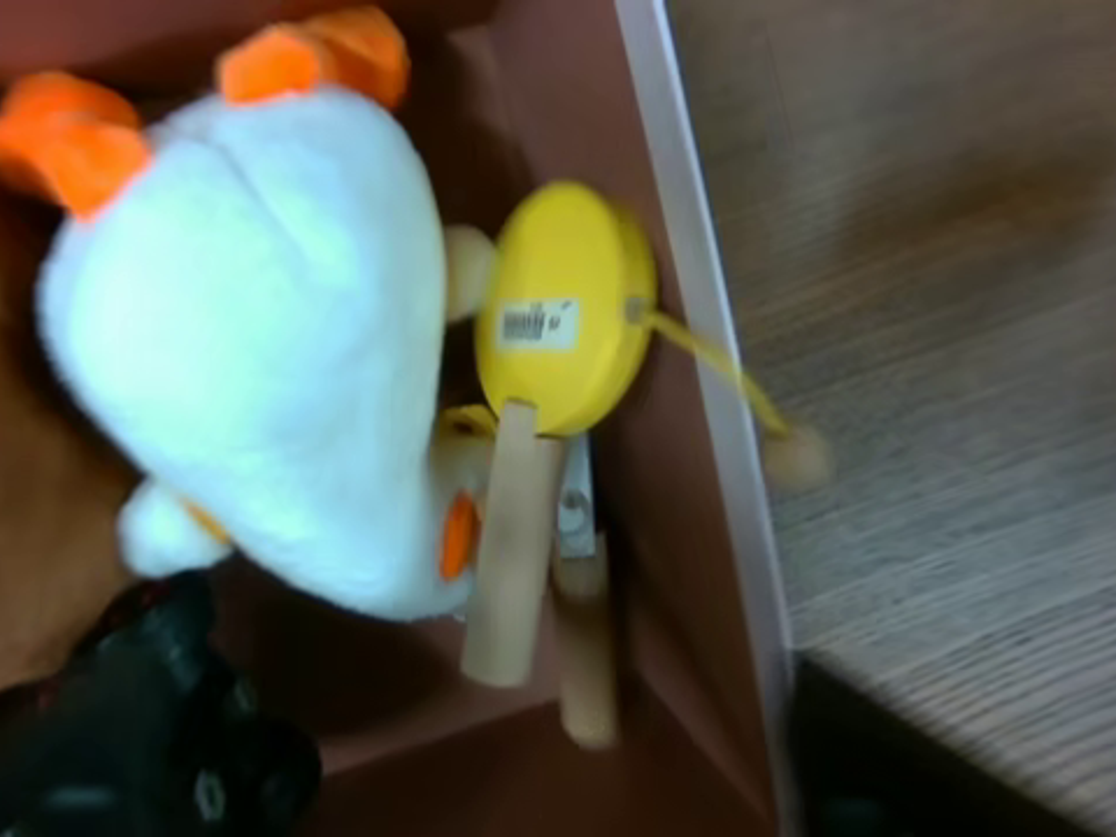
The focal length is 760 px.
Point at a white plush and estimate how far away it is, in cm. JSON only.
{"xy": [242, 294], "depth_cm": 12.0}
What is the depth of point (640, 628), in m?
0.200
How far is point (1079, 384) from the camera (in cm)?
23.8
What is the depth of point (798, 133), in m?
0.212
